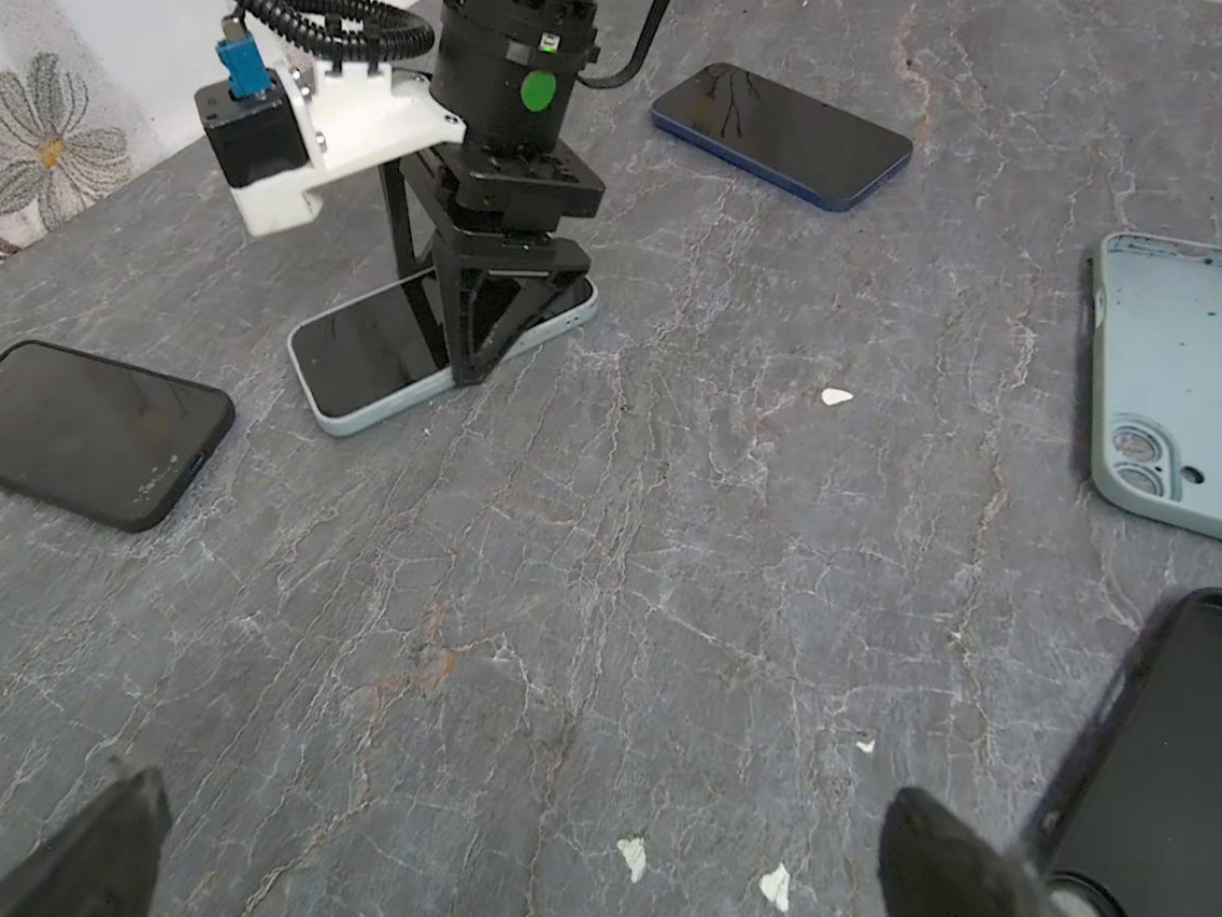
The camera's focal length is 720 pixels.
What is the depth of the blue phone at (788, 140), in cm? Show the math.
True size ≈ 14.5 cm
Opposite edges: (671, 89), (885, 182)
Size in pixels = √((885 − 671)² + (182 − 89)²) = 233 px
Depth = focal length × true size / size in pixels = 720 × 14.5 / 233 = 44.8 cm
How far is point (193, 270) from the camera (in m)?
0.431
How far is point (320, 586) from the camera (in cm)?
28.7
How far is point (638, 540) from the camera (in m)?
0.281
